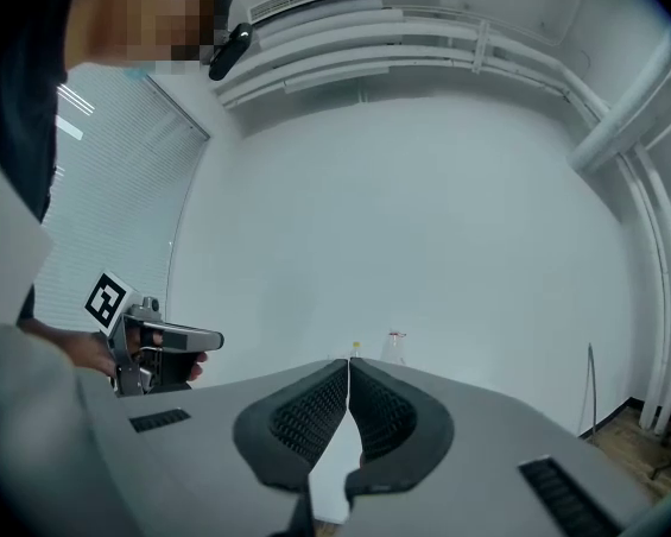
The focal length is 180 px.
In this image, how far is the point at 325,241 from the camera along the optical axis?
93.0 centimetres

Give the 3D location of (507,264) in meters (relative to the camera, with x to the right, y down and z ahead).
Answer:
(0.837, -0.022, 0.653)

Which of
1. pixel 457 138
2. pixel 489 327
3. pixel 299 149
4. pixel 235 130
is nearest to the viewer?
pixel 489 327

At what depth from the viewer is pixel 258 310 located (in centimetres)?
94.4

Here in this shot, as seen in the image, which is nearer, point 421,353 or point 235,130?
point 421,353

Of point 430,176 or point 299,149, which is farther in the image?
point 299,149

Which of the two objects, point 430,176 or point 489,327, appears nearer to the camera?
point 489,327

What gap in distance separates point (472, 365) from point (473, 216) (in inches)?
28.72

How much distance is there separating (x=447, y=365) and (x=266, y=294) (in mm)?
969

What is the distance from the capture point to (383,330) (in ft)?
2.534

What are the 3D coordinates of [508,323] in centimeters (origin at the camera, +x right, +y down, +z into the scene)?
(80.9, 26.3, 60.3)

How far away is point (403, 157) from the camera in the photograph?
0.912m

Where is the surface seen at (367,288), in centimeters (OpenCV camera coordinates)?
(15.0, 9.3, 82.9)

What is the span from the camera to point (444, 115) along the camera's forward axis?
895 mm

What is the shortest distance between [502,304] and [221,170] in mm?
2008

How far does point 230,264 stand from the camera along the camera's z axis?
104.9 centimetres

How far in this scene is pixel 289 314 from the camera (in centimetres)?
90.3

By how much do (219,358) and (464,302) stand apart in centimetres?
138.8

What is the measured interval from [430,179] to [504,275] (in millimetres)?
628

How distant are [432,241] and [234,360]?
1258 millimetres

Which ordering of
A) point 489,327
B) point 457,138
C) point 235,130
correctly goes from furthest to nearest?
point 235,130, point 457,138, point 489,327

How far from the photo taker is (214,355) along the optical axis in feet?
3.124

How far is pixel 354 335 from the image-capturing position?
803 millimetres
